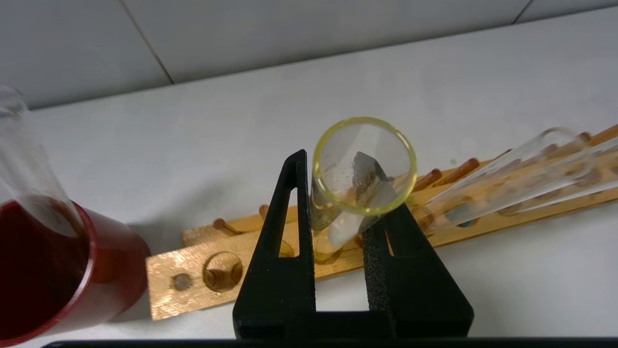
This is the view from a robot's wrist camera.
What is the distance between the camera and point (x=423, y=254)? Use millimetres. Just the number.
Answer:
81
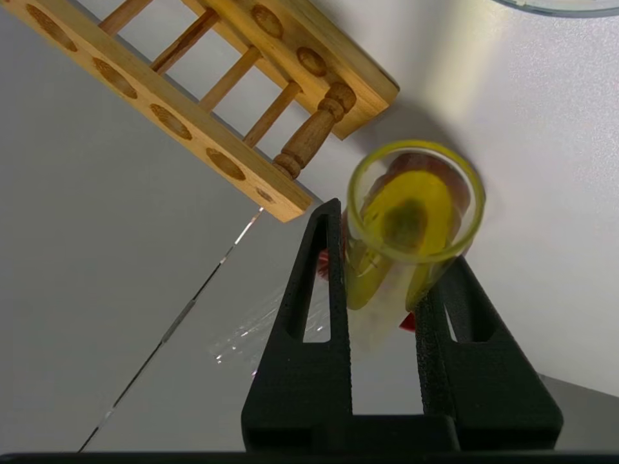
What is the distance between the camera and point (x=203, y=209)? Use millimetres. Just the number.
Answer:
397
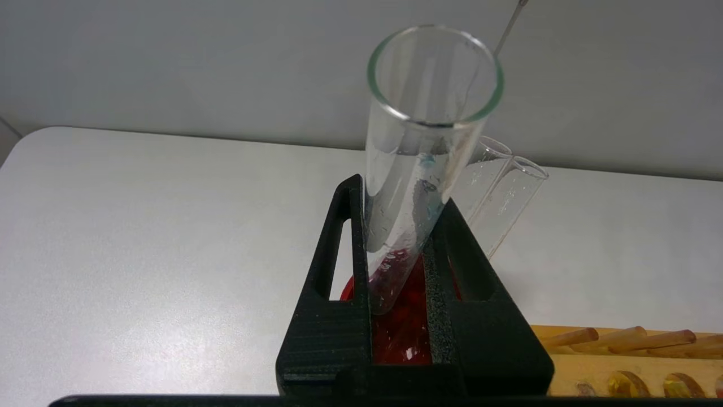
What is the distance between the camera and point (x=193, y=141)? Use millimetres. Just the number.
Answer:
336
